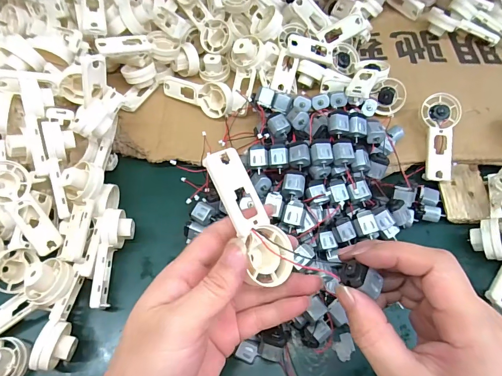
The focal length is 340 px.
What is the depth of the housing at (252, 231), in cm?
22.5
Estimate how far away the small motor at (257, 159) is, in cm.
33.1
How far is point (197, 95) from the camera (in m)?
0.398
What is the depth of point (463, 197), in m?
0.353
